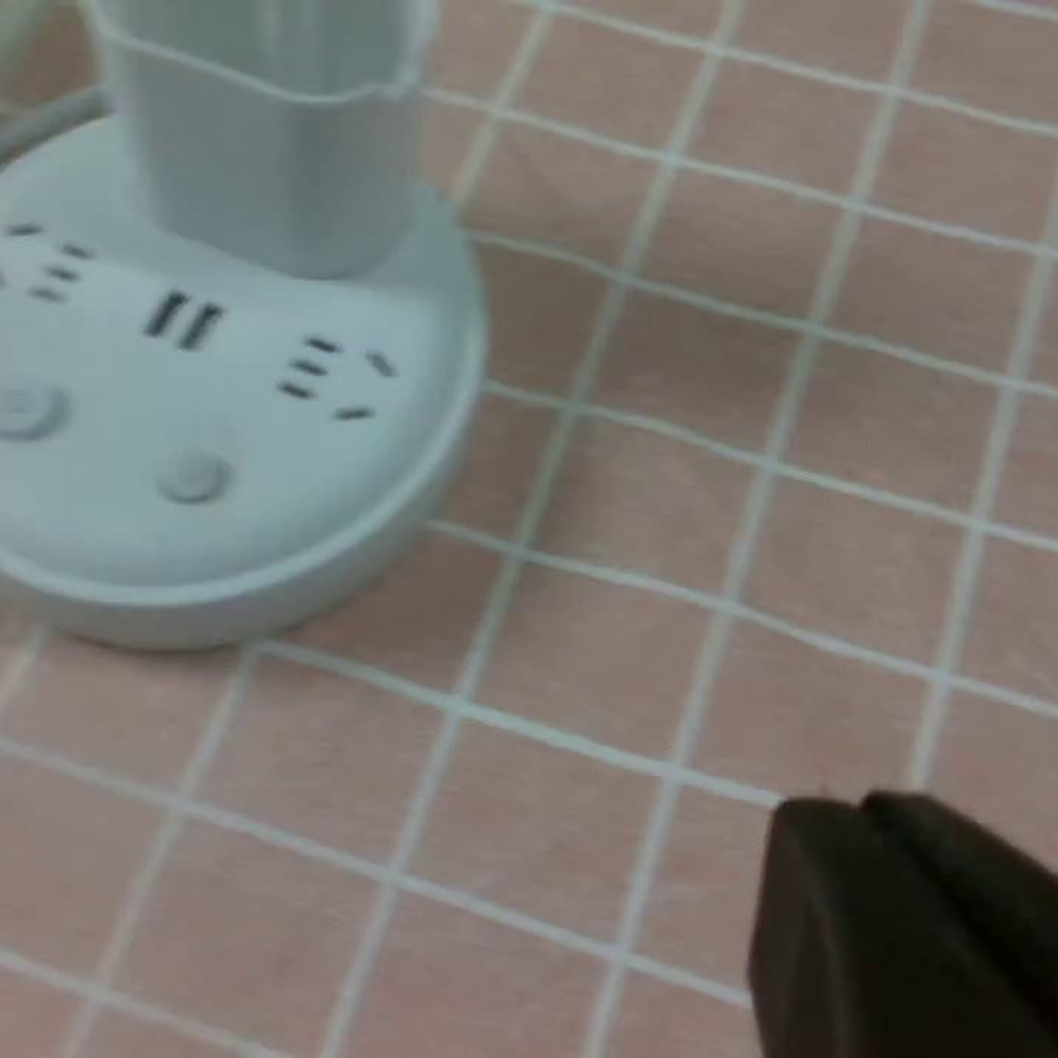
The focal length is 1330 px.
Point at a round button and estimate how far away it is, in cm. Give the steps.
Pixel: (196, 479)
Endpoints: (159, 477), (231, 477)
Size in pixels = 231 - 159 = 72 px
Actual size ≈ 1.5 cm
Distance = focal length * actual size / size in pixels = 1330 * 1.5 / 72 = 27.7 cm
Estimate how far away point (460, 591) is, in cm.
29.8
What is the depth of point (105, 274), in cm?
29.9
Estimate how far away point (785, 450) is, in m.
0.310
